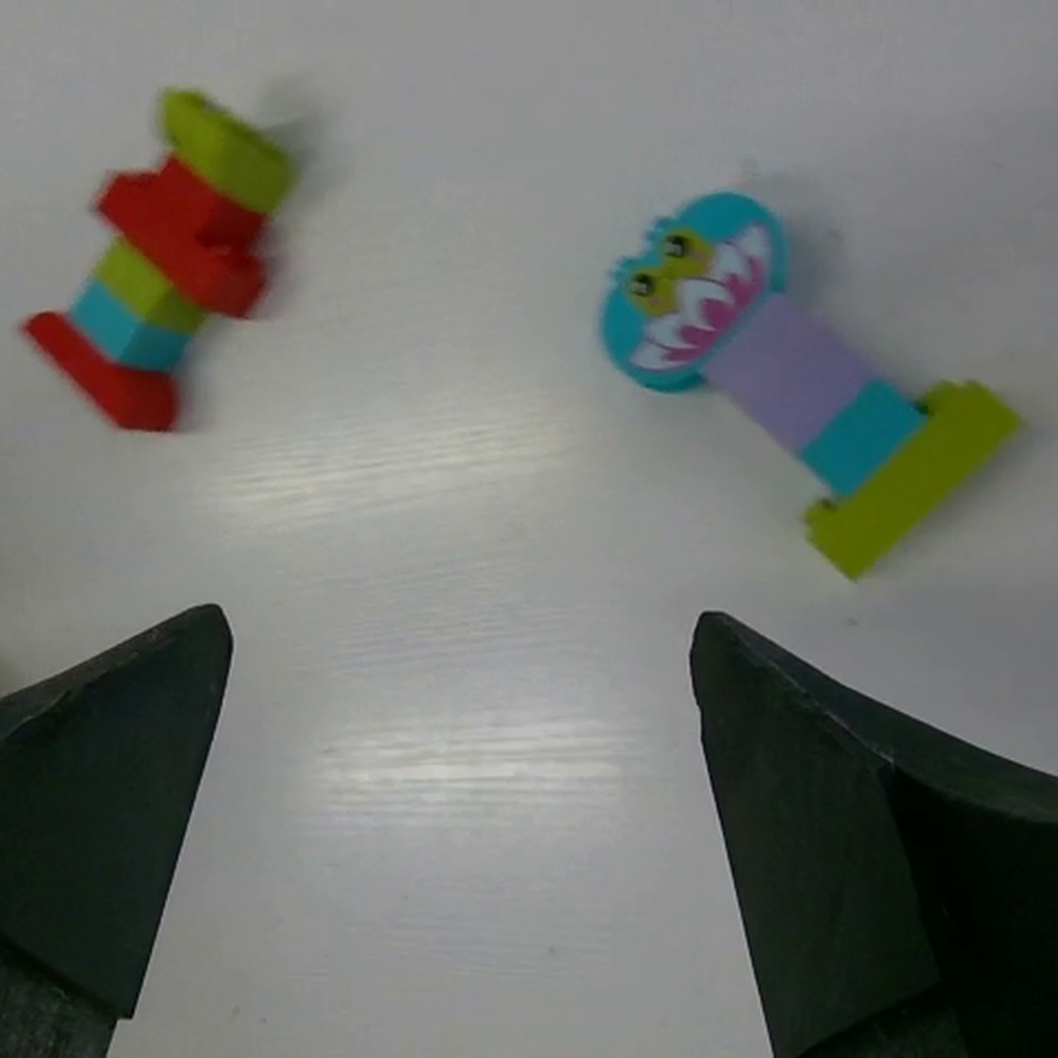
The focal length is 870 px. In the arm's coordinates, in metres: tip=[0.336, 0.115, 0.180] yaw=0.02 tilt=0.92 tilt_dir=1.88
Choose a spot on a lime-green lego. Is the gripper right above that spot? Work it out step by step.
Lime-green lego: pixel (854, 530)
Spot straight below the gripper: (638, 574)
Gap right in the image ≈ 0.068 m
Gap up in the image ≈ 0.017 m
Image right, in the arm's axes = (cos(yaw), sin(yaw)) = (cos(0.02), sin(0.02)) = (1.000, 0.020)
Image up, in the arm's axes = (-sin(yaw), cos(yaw)) = (-0.020, 1.000)
Move = gap right × image right + gap up × image up = 0.068 × (1.000, 0.020) + 0.017 × (-0.020, 1.000) = (0.068, 0.018) m
Goal = tip + move = (0.336, 0.115) + (0.068, 0.018) = (0.404, 0.133) m
Length of the move = √(0.068² + 0.018²) = 0.070 m
Lined up (within 0.02 m)? 0.070 ≥ 0.02, so no
